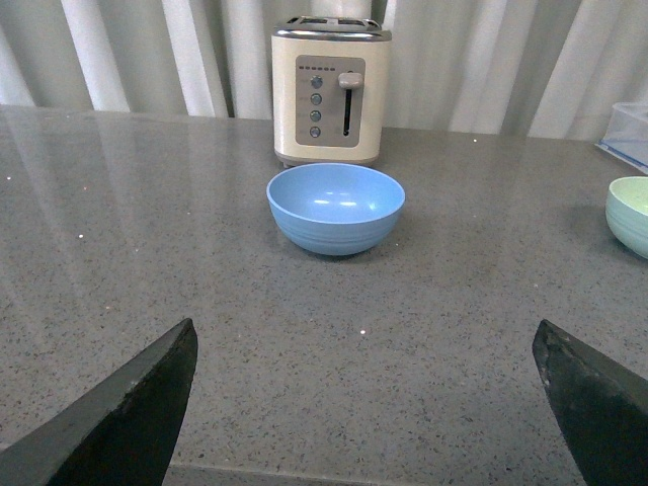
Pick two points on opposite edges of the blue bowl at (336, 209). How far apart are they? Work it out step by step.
True size ≈ 11.8 cm
Edges: (270, 209), (400, 209)
Apparent size = 400 - 270 = 130 px
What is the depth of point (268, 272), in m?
0.37
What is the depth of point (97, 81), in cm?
75.3
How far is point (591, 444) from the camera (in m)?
0.08
